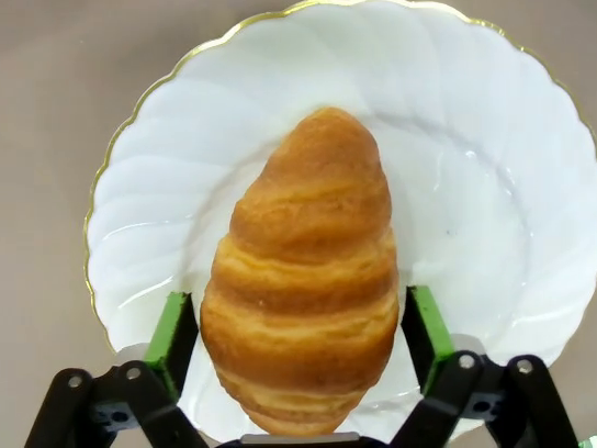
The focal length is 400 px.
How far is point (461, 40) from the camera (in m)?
0.110
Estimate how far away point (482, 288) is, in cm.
14.8
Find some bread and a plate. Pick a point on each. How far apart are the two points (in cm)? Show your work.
Bread: at (301, 273), depth ≈ 11.3 cm
Plate: at (476, 141), depth ≈ 12.5 cm
Offset across the image ≈ 7.4 cm
Depth offset = 12.5 − 11.3 = 1.2 cm
Distance = √(offset across the image² + depth offset²) = √(7.4² + 1.2²) = 7.5 cm
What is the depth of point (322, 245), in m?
0.112
